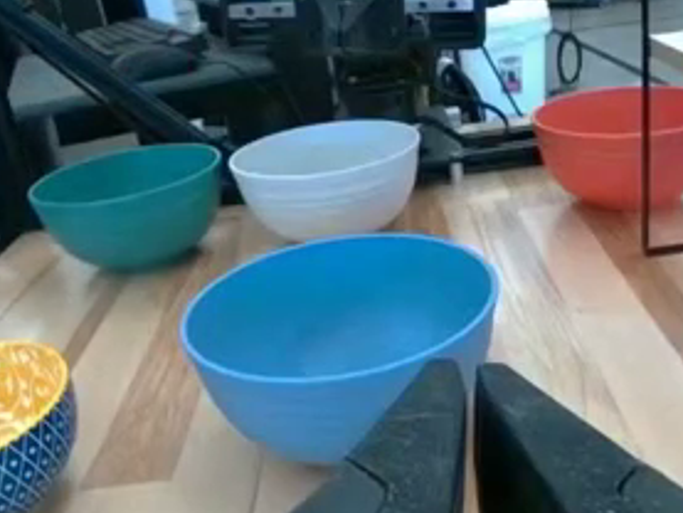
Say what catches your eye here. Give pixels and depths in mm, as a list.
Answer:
- table (139, 366): 498 mm

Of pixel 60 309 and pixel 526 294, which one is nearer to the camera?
pixel 526 294

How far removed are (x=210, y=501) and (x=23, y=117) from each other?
0.55 metres

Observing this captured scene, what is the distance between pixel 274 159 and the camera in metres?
0.68

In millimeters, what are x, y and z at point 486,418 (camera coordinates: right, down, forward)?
(17, 18, 90)

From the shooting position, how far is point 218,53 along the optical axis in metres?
1.17

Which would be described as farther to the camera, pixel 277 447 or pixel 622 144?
pixel 622 144

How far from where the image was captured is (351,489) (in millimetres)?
70

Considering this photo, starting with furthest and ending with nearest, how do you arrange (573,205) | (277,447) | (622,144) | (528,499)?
(573,205) → (622,144) → (277,447) → (528,499)

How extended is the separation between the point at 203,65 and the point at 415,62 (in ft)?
1.65

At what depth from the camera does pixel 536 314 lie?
480mm

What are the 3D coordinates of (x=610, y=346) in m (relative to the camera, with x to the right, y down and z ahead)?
(0.150, 0.050, 0.436)

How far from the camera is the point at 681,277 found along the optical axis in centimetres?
49.5

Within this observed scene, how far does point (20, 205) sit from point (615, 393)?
598mm

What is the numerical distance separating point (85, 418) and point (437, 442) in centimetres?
40.9

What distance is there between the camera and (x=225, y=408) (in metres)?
0.36

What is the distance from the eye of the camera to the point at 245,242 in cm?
66.0

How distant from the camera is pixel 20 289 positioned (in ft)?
2.11
